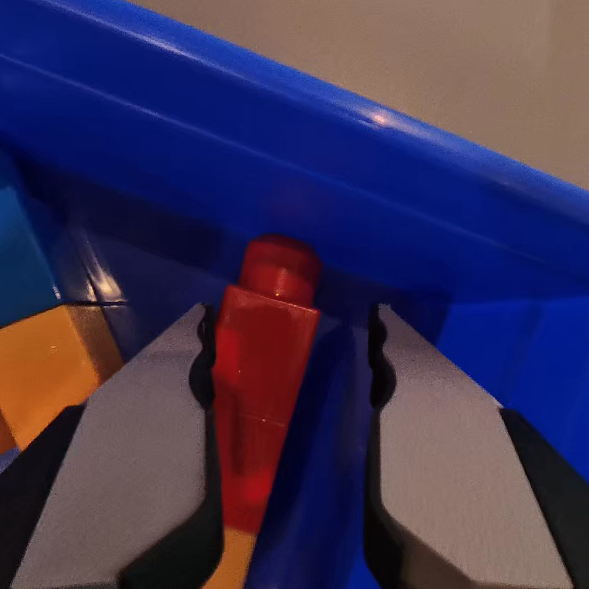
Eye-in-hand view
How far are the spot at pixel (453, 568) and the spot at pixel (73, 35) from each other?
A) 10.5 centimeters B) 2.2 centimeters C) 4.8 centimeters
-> A) 10.5 centimeters
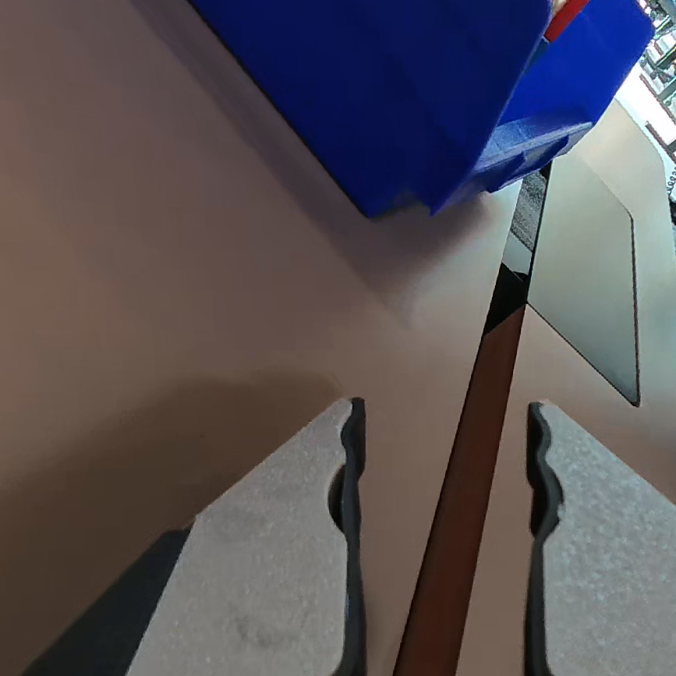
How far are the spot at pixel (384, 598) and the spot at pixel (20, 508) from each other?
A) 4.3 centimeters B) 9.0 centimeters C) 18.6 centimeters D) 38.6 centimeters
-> B) 9.0 centimeters
